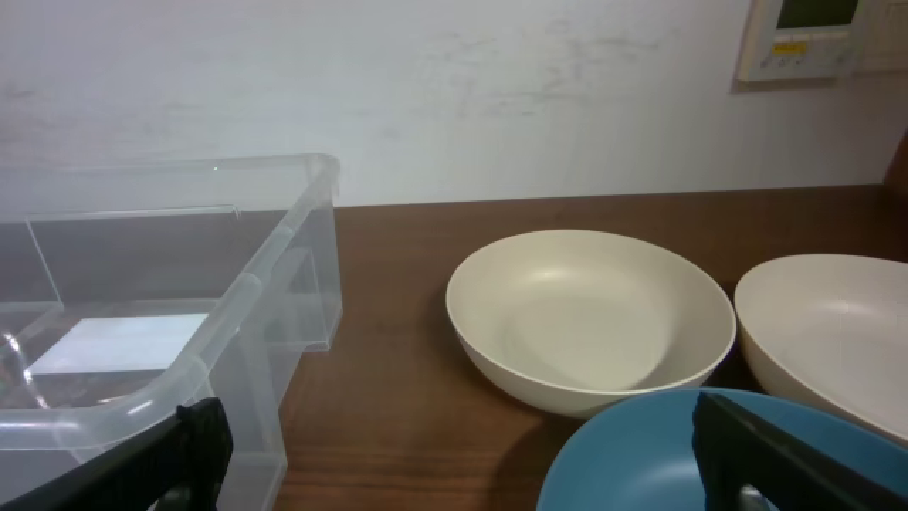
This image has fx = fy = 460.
[request] If you faced the camera, which of your ears, left or right, would be farther from the white bowl @ (593,321)?
A: right
B: left
[reply] A
[request] Which border of the frame, left or right, lies furthest from the white bowl @ (593,321)?
A: right
B: left
[reply] B
